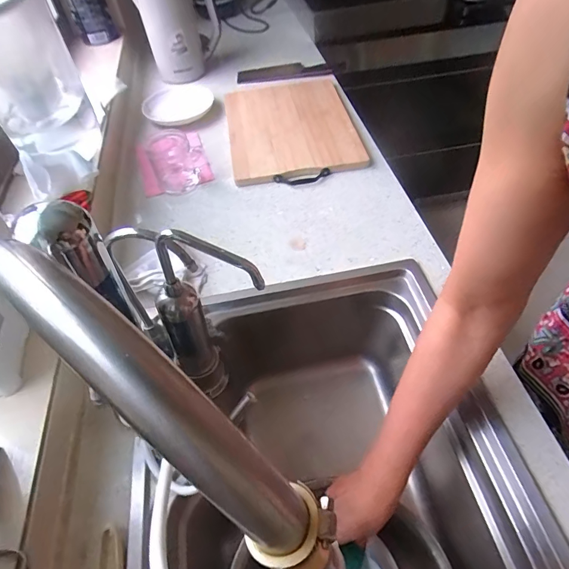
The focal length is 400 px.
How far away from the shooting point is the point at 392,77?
1563 mm

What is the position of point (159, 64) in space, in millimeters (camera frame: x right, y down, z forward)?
(-384, -674, 1214)

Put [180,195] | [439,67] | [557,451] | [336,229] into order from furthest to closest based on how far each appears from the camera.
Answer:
[439,67] > [180,195] > [336,229] > [557,451]

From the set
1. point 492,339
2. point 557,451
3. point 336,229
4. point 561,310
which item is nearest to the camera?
point 492,339

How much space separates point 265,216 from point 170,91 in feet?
2.01

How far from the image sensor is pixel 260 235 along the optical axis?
2.335 feet

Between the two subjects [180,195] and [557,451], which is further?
[180,195]

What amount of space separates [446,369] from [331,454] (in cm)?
36.1

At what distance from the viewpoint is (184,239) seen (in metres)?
0.33

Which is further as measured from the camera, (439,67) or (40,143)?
(439,67)

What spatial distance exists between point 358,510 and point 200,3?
1.48 metres

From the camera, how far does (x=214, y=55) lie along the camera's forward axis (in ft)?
4.29

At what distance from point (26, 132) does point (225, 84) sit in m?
0.77

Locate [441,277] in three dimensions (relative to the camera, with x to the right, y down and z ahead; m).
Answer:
(0.249, -0.012, 0.625)

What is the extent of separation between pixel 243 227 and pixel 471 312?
0.44m

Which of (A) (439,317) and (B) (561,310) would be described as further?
(B) (561,310)

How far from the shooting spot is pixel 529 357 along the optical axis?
2.113 ft

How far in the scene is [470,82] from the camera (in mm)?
1739

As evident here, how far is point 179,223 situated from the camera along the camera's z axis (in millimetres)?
733

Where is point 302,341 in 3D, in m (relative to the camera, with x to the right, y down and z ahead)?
(0.032, 0.099, 0.685)

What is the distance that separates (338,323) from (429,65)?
148.1 cm

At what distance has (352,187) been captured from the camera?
78.4 cm

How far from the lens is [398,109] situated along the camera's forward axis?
5.294 feet
